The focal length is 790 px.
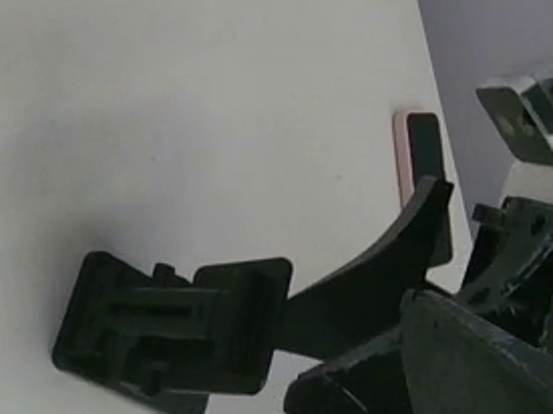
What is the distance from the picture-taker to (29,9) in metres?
0.415

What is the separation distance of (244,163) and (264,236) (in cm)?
5.5

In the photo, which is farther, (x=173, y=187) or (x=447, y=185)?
(x=173, y=187)

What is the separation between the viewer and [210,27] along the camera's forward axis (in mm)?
538

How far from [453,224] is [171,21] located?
422 millimetres

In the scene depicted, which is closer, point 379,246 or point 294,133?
point 379,246

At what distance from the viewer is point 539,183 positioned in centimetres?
34.0

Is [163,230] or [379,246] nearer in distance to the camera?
[379,246]

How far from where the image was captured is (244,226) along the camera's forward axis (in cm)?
55.1

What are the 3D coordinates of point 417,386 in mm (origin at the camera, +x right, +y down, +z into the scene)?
(24, 32, 142)

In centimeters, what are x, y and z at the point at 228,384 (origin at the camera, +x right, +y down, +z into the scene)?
(-2.3, 8.4, 37.2)

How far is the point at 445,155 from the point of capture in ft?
2.686

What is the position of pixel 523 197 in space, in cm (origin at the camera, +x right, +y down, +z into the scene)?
(9.9, -0.4, 33.3)

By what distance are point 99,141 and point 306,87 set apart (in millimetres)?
227

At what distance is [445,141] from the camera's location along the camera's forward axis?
0.825m

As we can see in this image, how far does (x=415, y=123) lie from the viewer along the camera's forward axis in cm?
75.0

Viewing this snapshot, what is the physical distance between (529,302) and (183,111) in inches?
11.06

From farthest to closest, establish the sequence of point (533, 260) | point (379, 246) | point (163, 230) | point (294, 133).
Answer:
point (294, 133) → point (163, 230) → point (379, 246) → point (533, 260)

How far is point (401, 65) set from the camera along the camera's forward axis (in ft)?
2.499

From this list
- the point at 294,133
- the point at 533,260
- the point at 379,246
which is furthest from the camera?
the point at 294,133

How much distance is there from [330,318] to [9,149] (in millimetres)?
185

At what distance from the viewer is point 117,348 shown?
398mm

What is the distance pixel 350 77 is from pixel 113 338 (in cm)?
36.7
